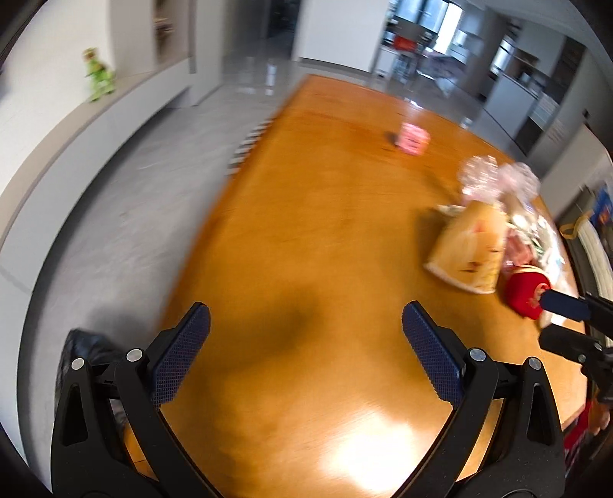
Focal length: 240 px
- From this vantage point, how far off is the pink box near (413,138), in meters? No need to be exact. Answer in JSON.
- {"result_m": 0.31}
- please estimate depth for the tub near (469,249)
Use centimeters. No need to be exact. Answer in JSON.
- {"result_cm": 20}
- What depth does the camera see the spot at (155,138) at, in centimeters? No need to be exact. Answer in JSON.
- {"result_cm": 91}
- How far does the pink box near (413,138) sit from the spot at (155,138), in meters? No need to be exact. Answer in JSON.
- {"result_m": 1.15}
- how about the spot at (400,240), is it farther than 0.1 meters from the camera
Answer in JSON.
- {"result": true}
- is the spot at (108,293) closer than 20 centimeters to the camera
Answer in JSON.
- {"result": false}
